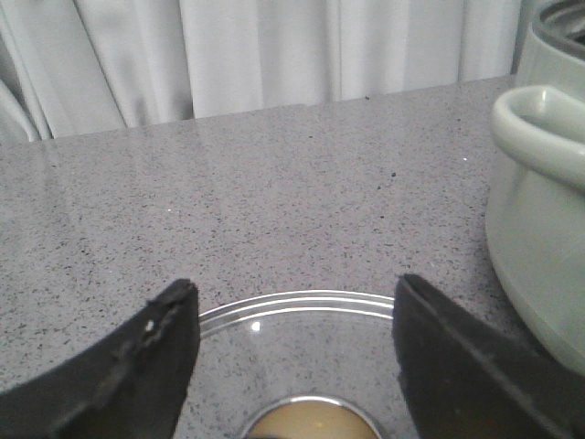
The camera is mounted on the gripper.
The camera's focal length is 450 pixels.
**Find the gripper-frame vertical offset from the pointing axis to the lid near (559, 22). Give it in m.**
0.076 m up

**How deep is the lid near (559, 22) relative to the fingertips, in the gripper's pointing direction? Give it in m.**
0.127 m

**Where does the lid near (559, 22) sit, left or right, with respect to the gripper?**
right

